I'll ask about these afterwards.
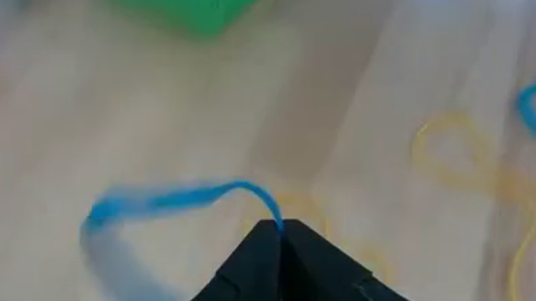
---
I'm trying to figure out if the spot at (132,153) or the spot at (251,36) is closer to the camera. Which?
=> the spot at (132,153)
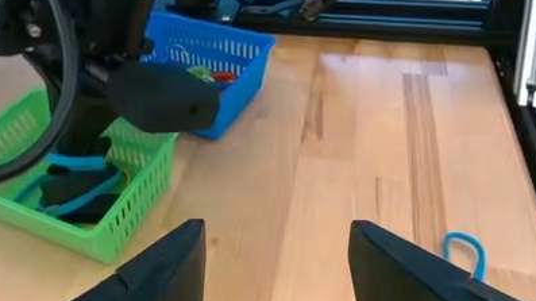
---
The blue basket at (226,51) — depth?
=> 0.453 metres
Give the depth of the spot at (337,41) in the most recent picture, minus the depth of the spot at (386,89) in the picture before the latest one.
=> 0.221 metres
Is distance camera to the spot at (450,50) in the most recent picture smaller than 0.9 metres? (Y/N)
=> Y
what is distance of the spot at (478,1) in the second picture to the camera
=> 0.538 metres
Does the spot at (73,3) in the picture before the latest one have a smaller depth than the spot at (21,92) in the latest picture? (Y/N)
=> Y
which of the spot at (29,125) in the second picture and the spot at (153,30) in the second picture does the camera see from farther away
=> the spot at (153,30) in the second picture
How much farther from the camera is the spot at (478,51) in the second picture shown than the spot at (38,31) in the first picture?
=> 0.161 metres
